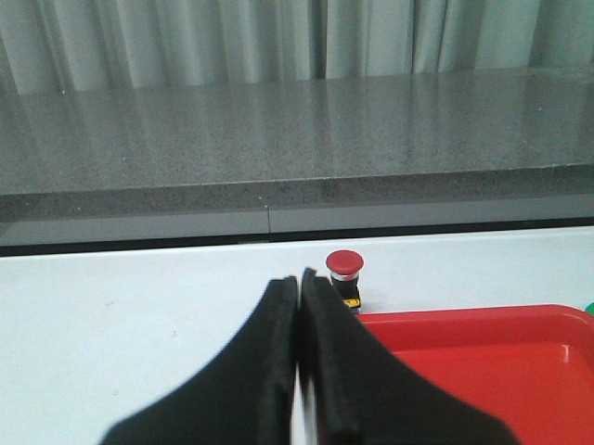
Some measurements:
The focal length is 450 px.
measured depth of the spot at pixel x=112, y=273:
60cm
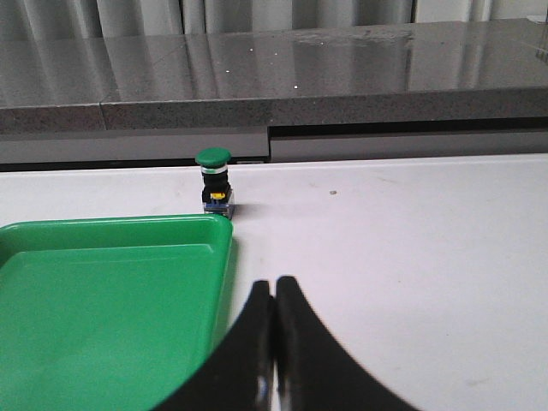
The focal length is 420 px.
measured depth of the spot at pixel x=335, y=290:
37cm
